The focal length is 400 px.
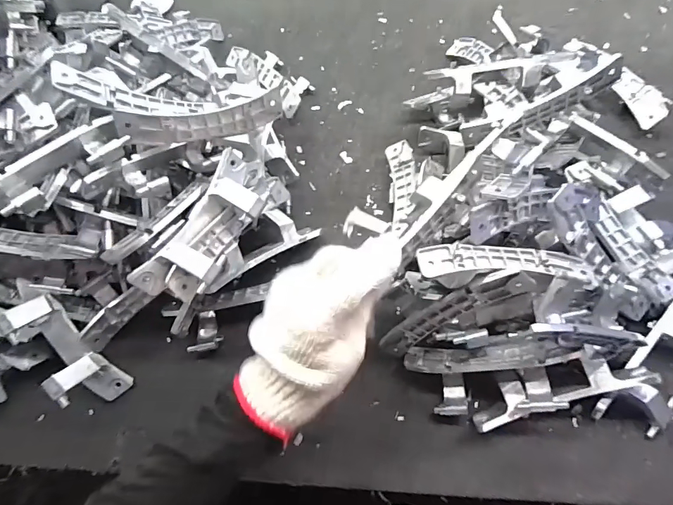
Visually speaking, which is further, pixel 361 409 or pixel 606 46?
pixel 606 46

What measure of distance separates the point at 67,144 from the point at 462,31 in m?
0.554

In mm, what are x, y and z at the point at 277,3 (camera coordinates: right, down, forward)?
(-98, -414, 660)

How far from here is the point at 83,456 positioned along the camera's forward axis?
0.395 metres

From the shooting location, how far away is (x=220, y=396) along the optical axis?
306 mm

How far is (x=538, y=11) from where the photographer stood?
1.977ft

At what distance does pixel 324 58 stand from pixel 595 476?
1.965ft

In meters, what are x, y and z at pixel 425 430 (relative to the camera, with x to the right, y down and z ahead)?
(0.083, 0.165, 0.370)

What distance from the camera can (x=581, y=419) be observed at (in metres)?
0.369

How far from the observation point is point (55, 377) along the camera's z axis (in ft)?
1.167

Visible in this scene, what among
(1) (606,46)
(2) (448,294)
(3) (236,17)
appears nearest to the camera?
(2) (448,294)

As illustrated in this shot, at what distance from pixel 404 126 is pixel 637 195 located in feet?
0.894

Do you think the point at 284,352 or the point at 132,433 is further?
the point at 132,433

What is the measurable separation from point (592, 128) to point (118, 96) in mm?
467

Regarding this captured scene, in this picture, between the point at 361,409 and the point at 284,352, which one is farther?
the point at 361,409

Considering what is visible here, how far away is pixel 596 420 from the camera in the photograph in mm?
365

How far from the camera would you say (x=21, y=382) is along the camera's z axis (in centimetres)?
41.2

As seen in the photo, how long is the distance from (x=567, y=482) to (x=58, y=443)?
48.5 cm

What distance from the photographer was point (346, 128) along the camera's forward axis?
53.6 cm

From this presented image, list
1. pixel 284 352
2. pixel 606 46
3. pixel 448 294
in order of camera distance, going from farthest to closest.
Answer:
pixel 606 46, pixel 448 294, pixel 284 352

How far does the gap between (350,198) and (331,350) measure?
0.257 meters

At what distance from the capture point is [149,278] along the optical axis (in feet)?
1.131

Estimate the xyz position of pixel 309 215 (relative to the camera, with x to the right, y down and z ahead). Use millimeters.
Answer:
(-33, -44, 479)
